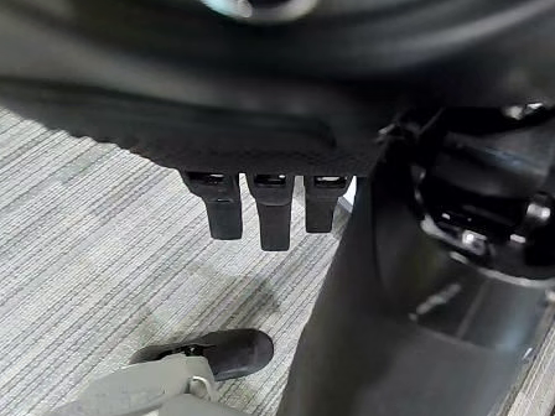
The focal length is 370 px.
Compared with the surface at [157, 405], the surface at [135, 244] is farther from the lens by 338 mm.
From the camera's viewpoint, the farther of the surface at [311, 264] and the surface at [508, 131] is the surface at [311, 264].
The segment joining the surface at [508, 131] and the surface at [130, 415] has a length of 315 mm.
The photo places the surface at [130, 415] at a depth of 287 mm.
